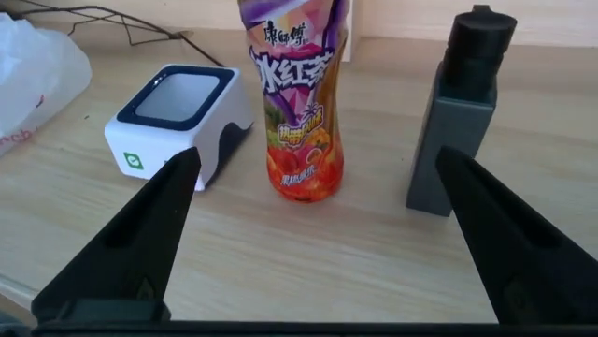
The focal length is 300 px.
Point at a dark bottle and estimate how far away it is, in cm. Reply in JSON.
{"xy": [462, 104], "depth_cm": 17.0}
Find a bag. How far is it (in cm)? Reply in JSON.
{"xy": [44, 62], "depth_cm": 37.1}
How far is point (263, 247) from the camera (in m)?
0.23
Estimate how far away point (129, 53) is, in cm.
52.6
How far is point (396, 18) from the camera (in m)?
0.44
